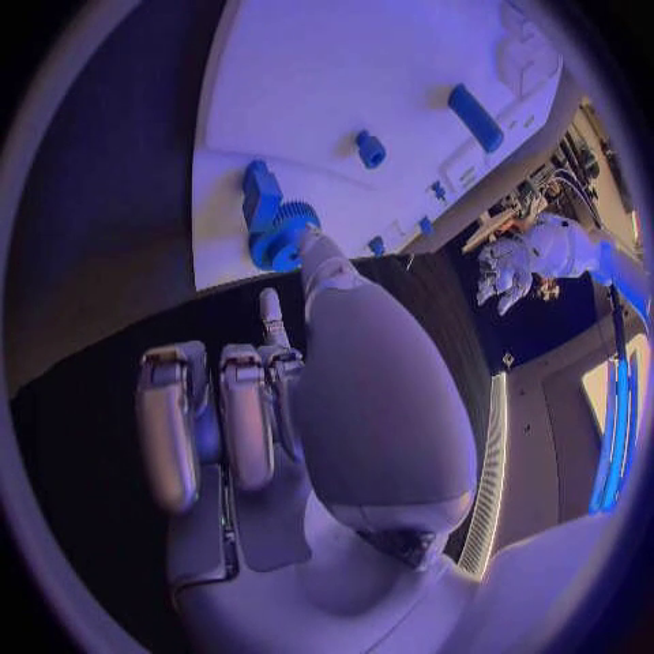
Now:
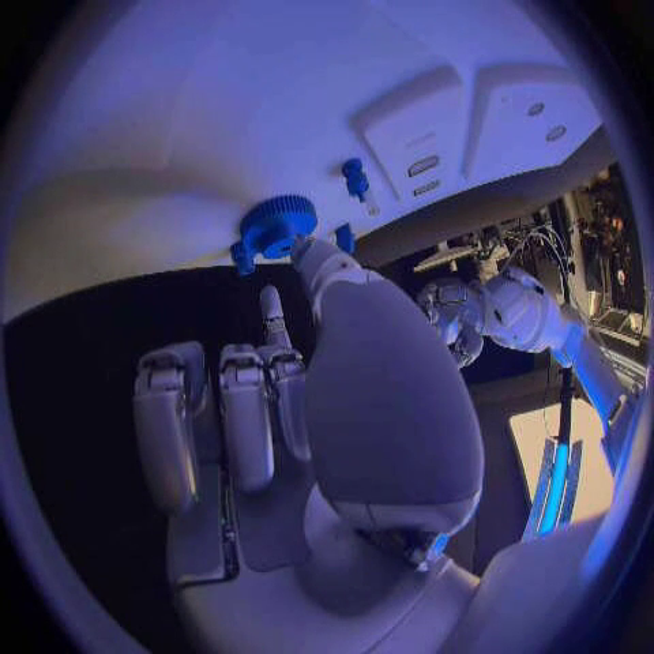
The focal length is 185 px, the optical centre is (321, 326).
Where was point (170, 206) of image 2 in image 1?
[367, 212]
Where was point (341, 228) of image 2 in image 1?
[423, 219]
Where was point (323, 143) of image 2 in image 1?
[429, 179]
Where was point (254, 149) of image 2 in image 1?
[408, 185]
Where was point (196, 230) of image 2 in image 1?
[365, 228]
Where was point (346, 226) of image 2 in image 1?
[426, 217]
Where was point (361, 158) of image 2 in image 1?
[440, 180]
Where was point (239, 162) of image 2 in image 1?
[400, 191]
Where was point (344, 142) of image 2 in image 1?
[435, 176]
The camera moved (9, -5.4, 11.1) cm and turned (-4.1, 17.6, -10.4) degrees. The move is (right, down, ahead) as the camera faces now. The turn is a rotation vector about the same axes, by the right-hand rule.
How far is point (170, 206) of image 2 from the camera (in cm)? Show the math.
Match in image 1: (367, 212)
Lens distortion: too large to triangulate
Depth by eye: about 6.9 cm
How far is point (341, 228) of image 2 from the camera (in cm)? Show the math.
Match in image 1: (423, 219)
Lens distortion: too large to triangulate
Depth by eye: about 19.0 cm
